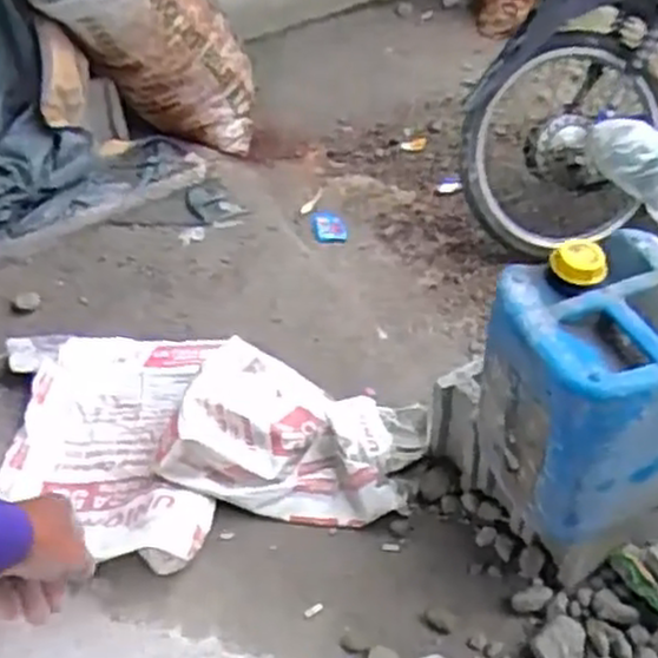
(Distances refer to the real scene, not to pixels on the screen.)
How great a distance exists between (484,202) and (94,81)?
1.17 metres

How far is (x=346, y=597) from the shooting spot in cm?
154.0

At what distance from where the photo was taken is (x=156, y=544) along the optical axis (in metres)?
1.55

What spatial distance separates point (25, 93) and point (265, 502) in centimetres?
146.3

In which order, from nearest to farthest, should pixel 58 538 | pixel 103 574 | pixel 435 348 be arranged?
pixel 58 538
pixel 103 574
pixel 435 348

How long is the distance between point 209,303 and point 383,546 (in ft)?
2.79

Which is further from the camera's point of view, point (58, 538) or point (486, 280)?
point (486, 280)

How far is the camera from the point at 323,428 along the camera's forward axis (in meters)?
1.81

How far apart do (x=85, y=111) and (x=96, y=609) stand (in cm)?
149.9

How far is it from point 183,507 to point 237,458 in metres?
0.14

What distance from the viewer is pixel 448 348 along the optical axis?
2086mm

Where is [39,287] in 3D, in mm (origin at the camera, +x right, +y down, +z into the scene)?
(-725, -99, 2280)

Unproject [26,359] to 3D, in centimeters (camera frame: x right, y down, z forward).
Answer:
(-67.6, 7.2, 202.1)

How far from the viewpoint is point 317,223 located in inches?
97.75

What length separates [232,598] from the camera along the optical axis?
155.8cm

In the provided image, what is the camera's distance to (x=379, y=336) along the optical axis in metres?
2.08

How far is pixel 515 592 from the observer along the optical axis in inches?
59.18

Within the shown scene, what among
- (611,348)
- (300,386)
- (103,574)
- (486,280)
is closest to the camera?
(611,348)

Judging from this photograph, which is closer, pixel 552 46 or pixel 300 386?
pixel 300 386

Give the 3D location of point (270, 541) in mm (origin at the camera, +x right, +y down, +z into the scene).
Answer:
(-109, 401, 1641)

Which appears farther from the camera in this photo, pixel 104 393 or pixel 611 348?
pixel 104 393

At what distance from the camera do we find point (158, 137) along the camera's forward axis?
2755mm

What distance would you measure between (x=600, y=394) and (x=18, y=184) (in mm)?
1885
